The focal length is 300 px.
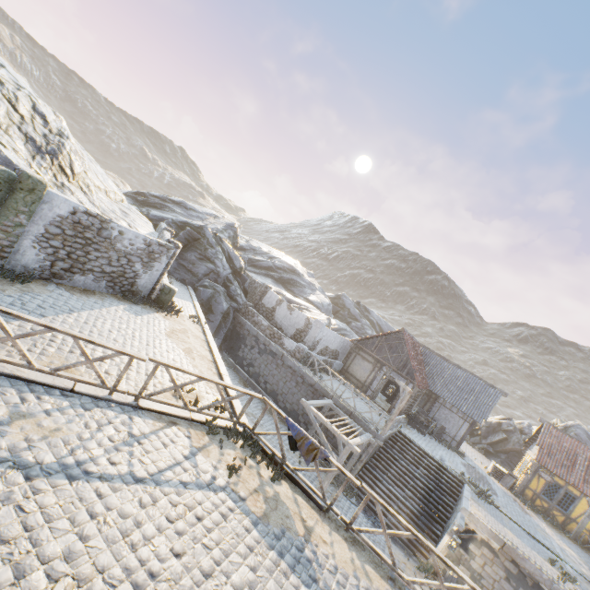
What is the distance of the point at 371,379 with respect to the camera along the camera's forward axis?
23.2 metres

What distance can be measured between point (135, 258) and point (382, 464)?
1733cm

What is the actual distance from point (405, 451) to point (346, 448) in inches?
275

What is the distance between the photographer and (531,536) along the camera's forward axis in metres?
15.3

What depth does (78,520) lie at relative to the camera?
14.3ft

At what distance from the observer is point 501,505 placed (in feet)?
56.1

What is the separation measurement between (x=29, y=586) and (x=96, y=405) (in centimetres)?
353

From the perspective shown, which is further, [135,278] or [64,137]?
[64,137]

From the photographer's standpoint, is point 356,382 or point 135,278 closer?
point 135,278

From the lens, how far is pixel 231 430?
8438 mm

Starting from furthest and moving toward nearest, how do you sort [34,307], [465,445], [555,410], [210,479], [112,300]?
[555,410] > [465,445] > [112,300] > [34,307] > [210,479]

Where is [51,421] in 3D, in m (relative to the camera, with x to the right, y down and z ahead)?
(-4.61, 2.40, 5.58)

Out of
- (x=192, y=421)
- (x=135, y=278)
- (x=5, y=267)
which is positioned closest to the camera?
(x=192, y=421)

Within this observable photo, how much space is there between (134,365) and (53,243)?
5376 millimetres

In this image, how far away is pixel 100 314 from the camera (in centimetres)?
1050

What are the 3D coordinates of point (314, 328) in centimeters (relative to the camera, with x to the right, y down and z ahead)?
(144, 245, 2147)

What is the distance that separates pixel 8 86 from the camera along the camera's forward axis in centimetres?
1460

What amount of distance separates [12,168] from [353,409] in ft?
61.1

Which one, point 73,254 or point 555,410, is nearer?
point 73,254

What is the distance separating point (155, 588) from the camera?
414cm

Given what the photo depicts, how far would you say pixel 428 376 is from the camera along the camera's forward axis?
25.9 m

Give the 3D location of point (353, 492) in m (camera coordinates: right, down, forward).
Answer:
(3.07, 10.37, 15.47)

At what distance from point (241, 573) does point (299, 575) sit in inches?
51.3
